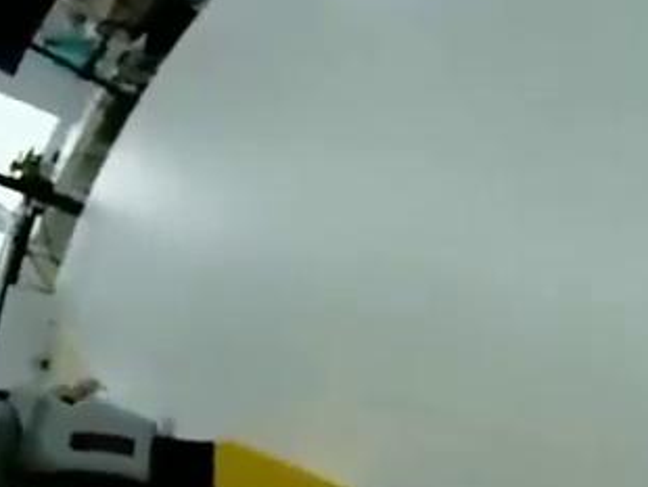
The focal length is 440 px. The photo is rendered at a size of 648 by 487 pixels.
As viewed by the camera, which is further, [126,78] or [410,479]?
[126,78]

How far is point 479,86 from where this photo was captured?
0.200 m

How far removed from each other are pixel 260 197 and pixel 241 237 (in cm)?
2.8

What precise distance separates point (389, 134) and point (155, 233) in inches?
10.10

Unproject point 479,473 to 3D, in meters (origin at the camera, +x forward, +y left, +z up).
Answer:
(0.121, -0.050, -0.073)

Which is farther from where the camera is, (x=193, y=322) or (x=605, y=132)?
(x=193, y=322)

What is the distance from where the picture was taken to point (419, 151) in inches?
8.10

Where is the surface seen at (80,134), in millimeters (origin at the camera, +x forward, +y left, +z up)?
(1870, 1161, 597)

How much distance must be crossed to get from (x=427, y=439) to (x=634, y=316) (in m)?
0.082

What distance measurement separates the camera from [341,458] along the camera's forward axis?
0.528ft

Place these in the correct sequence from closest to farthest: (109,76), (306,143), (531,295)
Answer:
(531,295) < (306,143) < (109,76)

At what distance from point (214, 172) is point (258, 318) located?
167mm

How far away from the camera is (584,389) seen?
111 millimetres

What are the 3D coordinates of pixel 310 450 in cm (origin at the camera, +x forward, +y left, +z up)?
(17.4, 0.7, -8.7)

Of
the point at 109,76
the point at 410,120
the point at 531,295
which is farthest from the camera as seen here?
the point at 109,76

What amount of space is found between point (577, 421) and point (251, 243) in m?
0.207

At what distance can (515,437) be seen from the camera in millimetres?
119

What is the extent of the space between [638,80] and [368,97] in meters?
0.150

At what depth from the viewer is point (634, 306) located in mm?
111

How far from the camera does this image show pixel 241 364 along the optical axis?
0.751 feet

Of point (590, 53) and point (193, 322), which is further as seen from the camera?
point (193, 322)

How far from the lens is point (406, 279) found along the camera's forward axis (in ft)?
0.578

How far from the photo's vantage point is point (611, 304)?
116 mm
